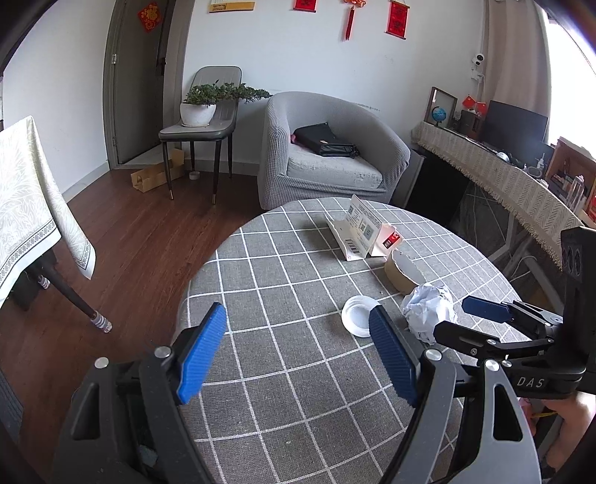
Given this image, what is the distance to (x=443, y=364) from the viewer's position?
2.44 inches

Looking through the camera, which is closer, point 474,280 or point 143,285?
point 474,280

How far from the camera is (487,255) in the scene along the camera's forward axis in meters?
1.088

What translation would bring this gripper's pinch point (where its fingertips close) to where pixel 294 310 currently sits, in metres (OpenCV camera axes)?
(-0.002, 0.021, 0.065)

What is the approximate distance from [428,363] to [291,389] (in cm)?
10.8

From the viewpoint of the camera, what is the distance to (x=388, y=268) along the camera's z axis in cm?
24.5

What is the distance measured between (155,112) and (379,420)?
9.638 ft

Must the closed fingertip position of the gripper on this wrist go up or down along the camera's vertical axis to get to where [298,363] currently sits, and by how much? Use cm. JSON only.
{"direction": "down", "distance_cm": 5.3}

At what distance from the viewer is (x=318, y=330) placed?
0.600ft

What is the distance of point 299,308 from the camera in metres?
0.198

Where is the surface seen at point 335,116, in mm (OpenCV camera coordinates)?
(248, -820, 1257)

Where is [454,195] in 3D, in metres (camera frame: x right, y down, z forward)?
(1.161, -0.376, 1.359)

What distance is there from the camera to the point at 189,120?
1.071 metres

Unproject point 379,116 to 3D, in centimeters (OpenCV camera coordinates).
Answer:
(58.2, -91.1, 133.5)

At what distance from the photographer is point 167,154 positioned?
111.2cm

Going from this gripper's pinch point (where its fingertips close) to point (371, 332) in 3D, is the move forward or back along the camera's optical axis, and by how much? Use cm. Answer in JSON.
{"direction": "back", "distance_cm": 2.6}

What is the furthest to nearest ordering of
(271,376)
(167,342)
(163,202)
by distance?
(163,202) > (167,342) > (271,376)

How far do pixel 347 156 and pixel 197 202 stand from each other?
0.905 metres

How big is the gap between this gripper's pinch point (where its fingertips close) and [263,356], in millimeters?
59

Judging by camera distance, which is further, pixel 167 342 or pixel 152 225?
pixel 152 225

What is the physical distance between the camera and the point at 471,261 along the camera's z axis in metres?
0.303

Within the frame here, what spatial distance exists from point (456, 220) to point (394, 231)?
5.369 ft

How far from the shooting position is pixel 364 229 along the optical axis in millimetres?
269

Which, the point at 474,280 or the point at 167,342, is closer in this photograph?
the point at 474,280

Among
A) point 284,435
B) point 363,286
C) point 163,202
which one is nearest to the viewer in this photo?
point 284,435

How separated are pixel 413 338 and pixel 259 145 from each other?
1613 mm

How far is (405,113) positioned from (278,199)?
116.1cm
